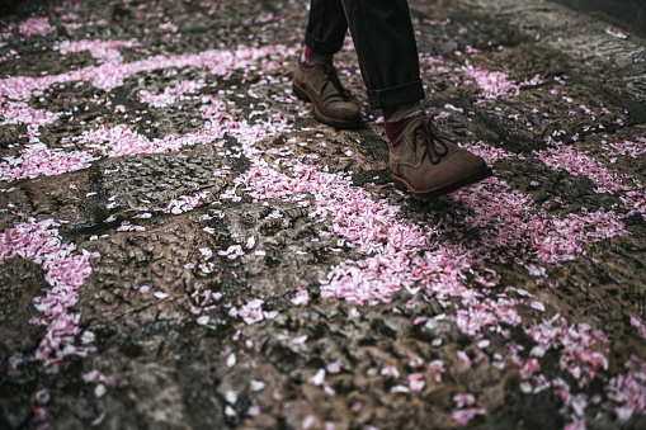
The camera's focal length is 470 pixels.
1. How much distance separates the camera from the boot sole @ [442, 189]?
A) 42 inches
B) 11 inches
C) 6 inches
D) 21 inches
A)
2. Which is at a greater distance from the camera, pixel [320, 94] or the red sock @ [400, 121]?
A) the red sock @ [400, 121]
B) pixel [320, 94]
B)
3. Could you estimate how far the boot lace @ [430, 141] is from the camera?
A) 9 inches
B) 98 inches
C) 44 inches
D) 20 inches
C)
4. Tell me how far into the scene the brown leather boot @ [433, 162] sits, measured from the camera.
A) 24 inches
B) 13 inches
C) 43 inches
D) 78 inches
C)
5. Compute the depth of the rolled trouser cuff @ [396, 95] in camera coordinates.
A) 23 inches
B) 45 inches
B)
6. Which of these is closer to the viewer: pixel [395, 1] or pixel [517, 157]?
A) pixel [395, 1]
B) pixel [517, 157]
A)
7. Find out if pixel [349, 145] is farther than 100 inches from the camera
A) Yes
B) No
B)
